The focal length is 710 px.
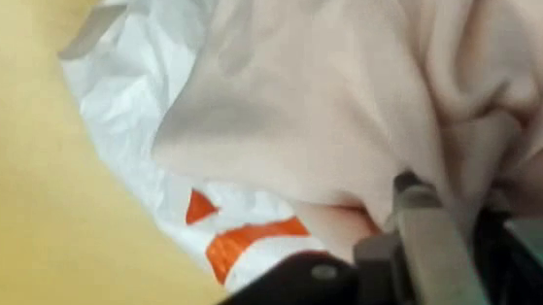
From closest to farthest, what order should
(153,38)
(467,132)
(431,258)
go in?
1. (431,258)
2. (467,132)
3. (153,38)

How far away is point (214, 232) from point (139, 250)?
0.201 m

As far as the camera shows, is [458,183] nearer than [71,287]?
Yes

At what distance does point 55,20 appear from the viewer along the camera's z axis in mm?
612

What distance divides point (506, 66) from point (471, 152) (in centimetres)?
1.9

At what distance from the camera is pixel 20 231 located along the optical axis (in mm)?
737

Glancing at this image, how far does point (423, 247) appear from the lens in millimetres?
126

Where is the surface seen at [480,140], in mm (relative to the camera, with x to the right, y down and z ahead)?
(44, -3, 147)

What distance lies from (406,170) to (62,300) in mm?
688

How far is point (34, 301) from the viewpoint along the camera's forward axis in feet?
2.571

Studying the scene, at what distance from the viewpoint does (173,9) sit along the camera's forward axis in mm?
494

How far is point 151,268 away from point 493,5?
0.623 metres

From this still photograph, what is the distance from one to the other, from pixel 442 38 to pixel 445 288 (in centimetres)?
6.0

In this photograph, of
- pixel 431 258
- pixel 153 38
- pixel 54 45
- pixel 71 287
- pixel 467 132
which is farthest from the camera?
pixel 71 287

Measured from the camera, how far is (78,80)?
524 mm

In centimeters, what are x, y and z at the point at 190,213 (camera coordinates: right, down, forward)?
(-5.7, 4.3, 51.9)

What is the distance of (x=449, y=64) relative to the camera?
14.6 cm

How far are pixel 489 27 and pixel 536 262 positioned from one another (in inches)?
2.01

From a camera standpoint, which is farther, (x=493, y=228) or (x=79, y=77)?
(x=79, y=77)

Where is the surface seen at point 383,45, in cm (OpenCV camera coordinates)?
(2.3, -2.3, 14.8)

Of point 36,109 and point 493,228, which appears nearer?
point 493,228

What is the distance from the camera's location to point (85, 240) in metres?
0.726

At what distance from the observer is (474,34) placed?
0.483 feet
